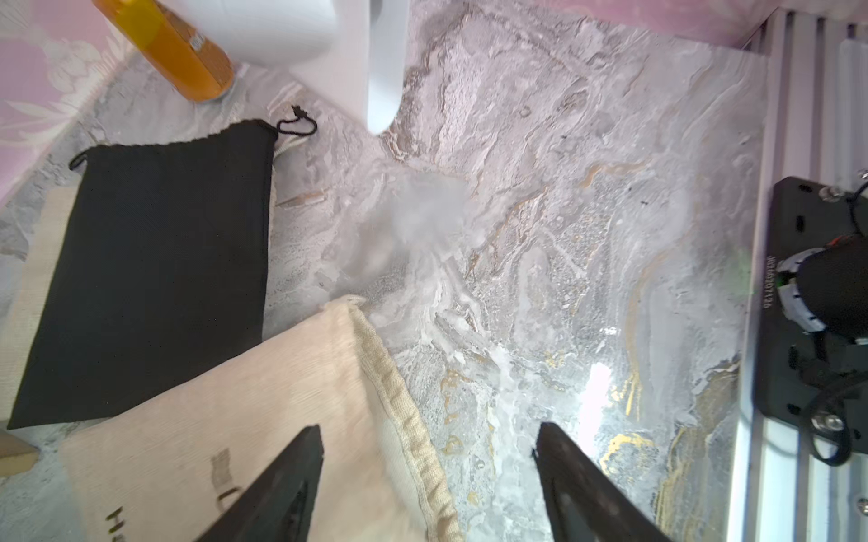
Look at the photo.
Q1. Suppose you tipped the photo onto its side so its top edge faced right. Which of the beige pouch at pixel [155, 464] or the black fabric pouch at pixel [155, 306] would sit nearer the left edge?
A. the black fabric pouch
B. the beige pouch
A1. B

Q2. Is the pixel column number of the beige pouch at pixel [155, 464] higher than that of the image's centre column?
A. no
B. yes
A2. A

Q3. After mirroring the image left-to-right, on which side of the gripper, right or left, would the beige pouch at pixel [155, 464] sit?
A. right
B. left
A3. A

